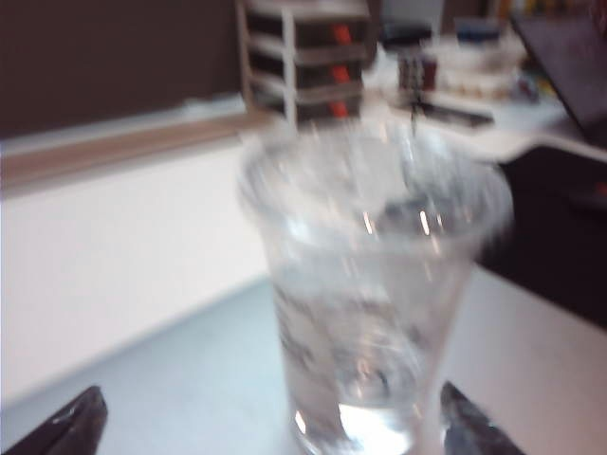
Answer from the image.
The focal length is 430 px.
<question>Distance the end effector must still advance to come level with the blurred coffee cup located at (x=370, y=284), in metres? Leave out the unit.</question>
<answer>0.043</answer>
<question>Which way to the blurred coffee cup located at (x=370, y=284) from the tool tip, left or right?</question>
<answer>right</answer>
